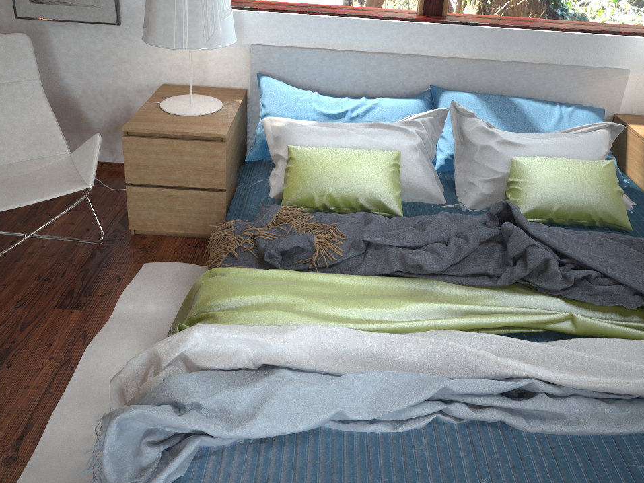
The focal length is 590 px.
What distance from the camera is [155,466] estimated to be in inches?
52.5

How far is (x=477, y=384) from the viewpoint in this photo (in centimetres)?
148

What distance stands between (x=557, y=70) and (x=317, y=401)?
2.15 m

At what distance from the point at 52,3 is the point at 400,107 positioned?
173cm

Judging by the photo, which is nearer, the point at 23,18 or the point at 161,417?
the point at 161,417

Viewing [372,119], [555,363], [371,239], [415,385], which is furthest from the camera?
[372,119]

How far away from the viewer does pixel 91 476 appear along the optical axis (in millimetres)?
1646

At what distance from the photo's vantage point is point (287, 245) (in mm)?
1925

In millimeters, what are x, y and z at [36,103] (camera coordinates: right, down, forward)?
(-1279, -613, 2573)

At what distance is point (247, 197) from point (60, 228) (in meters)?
0.90

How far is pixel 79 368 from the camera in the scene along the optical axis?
6.42ft

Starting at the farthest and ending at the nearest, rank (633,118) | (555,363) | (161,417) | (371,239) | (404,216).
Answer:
(633,118) → (404,216) → (371,239) → (555,363) → (161,417)

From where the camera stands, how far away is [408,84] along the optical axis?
2.83 meters

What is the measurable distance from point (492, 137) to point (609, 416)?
1242 millimetres

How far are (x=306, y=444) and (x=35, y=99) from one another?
2.01m

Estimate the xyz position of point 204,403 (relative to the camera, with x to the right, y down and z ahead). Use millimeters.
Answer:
(-256, 347, 1373)

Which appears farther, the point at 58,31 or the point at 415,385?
the point at 58,31

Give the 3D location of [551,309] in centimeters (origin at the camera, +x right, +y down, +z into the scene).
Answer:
(67, 20, 178)

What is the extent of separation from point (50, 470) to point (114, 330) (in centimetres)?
53

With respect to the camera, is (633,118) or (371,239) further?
(633,118)

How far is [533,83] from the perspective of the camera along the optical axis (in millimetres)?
2814

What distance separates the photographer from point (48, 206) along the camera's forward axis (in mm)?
2814

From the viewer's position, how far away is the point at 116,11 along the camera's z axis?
8.77 ft
